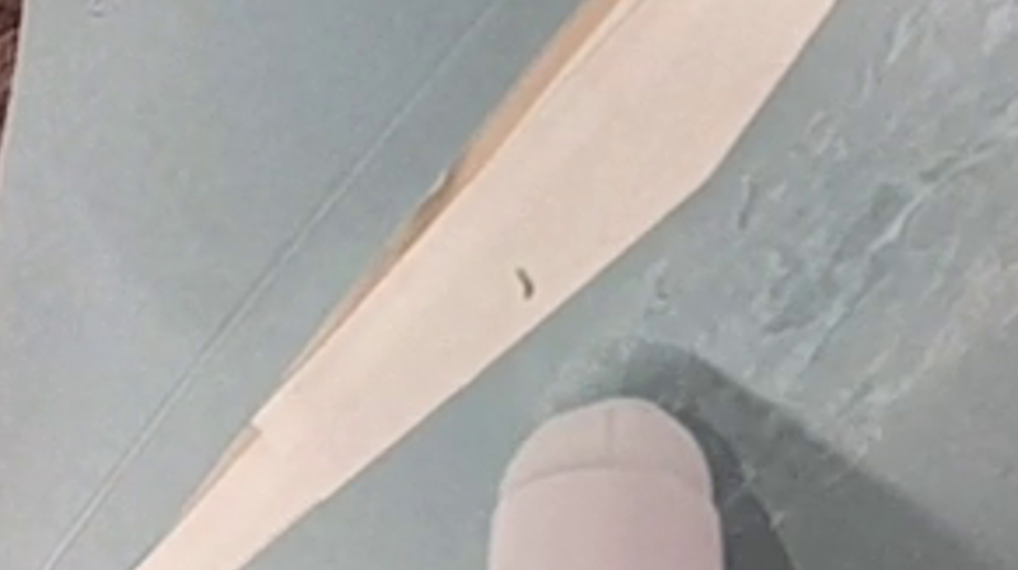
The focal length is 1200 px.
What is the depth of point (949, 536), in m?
0.107
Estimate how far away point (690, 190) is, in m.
0.114
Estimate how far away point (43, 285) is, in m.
0.138
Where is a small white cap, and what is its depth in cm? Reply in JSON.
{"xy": [610, 529], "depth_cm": 9.6}
